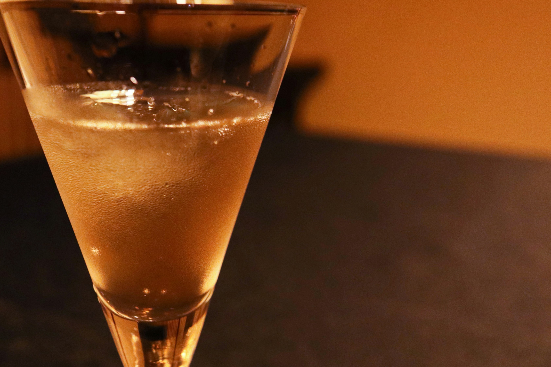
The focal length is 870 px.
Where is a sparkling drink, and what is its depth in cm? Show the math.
Position in the image: (150, 184)
Edge pixels: (127, 86), (180, 315)
Apparent size = √((180 - 127)² + (315 - 86)²) = 235 px
Real size ≈ 6.0 cm
Distance from the camera = focal length × real size / apparent size = 870 × 6.0 / 235 = 22.2 cm
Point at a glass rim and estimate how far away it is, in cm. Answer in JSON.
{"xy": [147, 3], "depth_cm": 20.5}
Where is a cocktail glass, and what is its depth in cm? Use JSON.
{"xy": [150, 142], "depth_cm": 21.0}
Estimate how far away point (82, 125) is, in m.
0.211
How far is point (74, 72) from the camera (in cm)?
21.6
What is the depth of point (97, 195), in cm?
21.8
